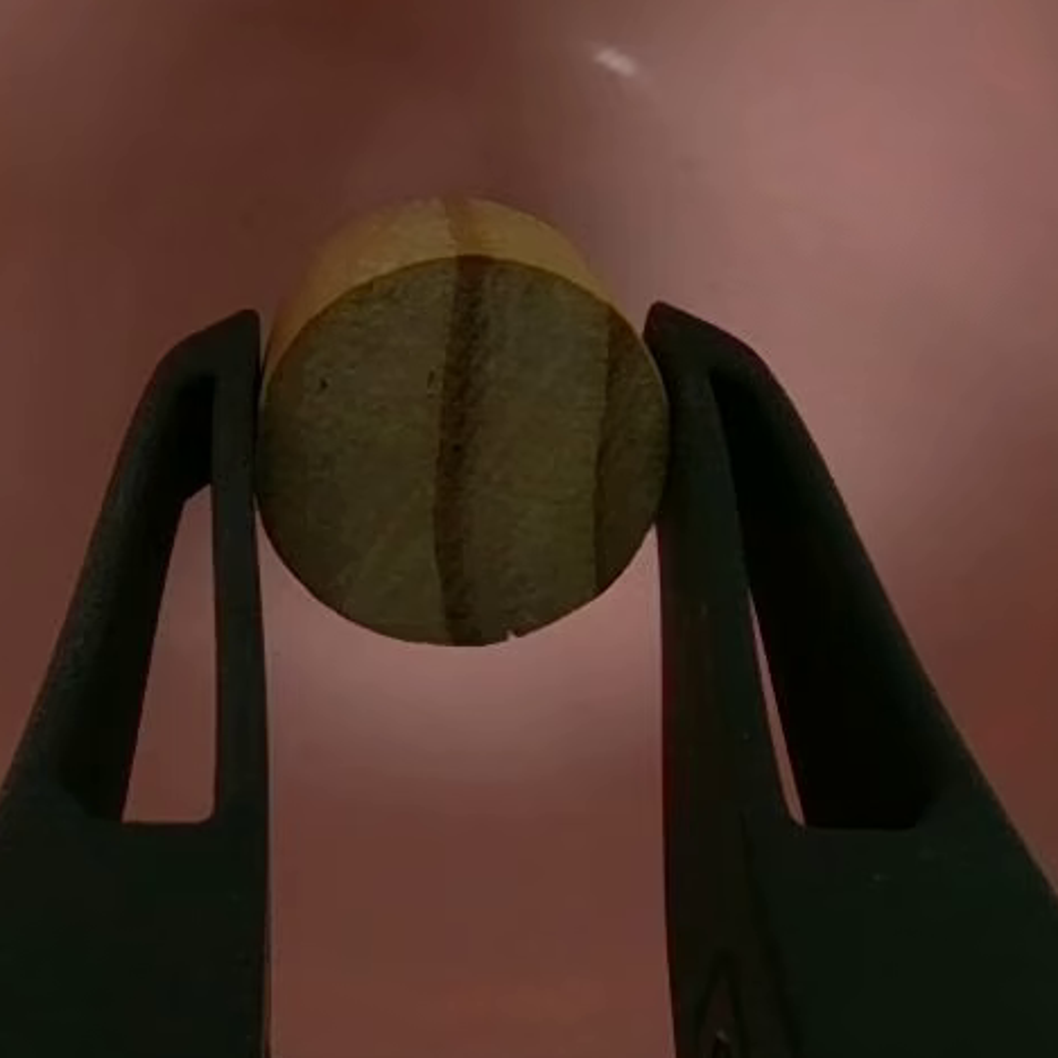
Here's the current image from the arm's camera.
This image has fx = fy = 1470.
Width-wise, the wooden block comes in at 30 millimeters.
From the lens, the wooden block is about 107 millimeters away.
